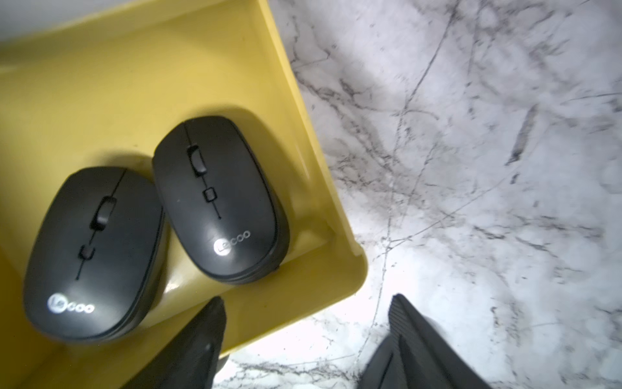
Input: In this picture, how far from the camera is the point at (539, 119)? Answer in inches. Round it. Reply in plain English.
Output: I'd estimate 7 in.
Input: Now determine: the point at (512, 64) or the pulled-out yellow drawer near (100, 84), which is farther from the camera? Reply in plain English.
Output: The point at (512, 64), it's more distant.
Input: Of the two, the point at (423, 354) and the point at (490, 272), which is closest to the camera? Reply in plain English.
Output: The point at (423, 354), I think.
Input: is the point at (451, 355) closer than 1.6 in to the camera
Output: No
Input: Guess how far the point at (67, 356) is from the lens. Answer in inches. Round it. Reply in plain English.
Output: The point at (67, 356) sits about 5 in away.
